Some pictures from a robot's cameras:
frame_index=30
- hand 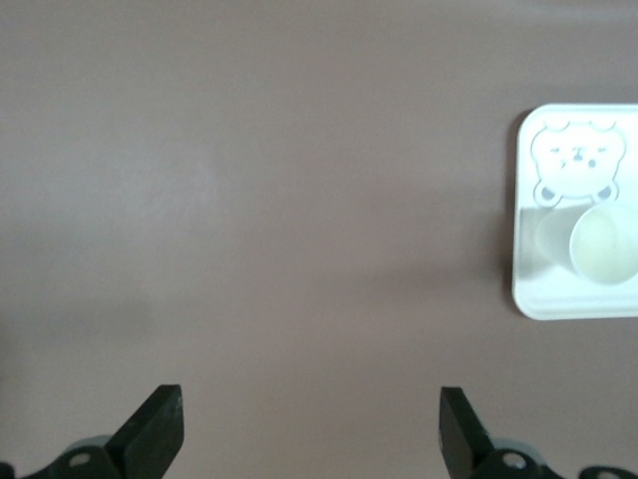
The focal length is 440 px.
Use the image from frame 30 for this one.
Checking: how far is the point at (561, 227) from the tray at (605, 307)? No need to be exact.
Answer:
approx 128 millimeters
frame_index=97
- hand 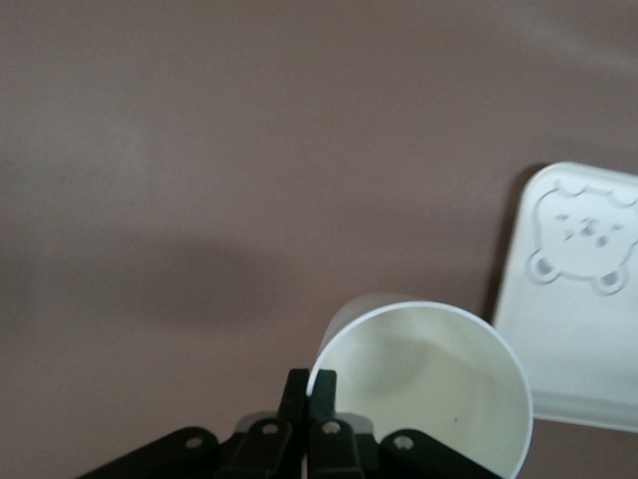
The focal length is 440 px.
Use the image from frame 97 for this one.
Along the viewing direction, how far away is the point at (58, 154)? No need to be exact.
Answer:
The camera is 351 millimeters from the point at (58, 154).
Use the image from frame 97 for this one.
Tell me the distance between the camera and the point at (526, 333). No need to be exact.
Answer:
The depth is 372 millimeters.
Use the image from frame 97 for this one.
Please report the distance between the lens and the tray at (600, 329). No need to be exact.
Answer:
Close to 375 millimeters.
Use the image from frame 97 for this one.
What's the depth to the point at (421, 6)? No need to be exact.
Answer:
About 345 millimeters from the camera.
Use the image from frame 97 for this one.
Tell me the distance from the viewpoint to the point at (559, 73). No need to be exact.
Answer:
353 millimeters.
